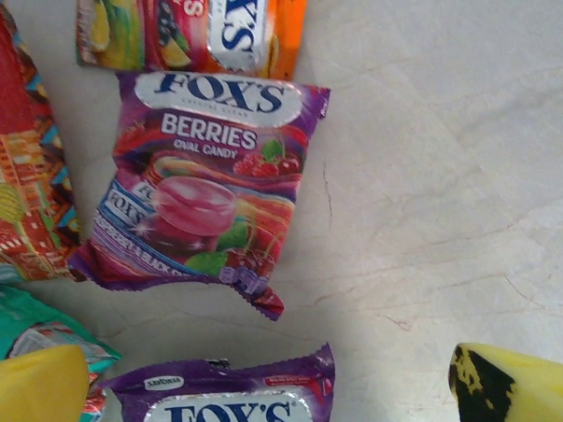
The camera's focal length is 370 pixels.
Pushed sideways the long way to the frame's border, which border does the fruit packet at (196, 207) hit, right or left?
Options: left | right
right
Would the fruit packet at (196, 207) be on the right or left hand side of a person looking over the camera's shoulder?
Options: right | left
left
